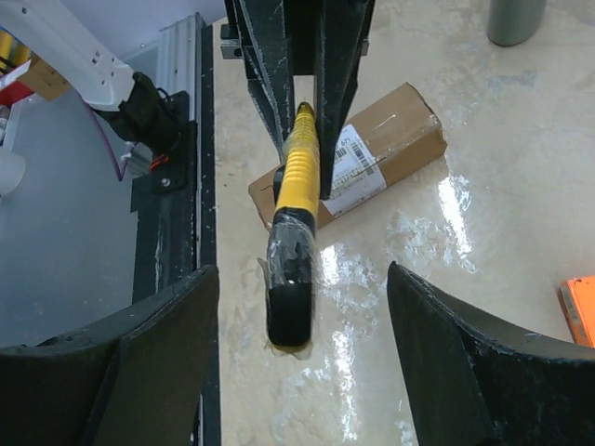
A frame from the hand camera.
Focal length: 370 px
1. Name the horizontal direction in the image that the white label at pixel (358, 180) should be moved to align with the gripper.
left
2. Sideways direction to move the gripper toward the orange box at pixel (577, 292)?
right
3. Starting from the white label at pixel (358, 180), which way in the image do you go to reach the orange box at pixel (577, 292): up or down?
down
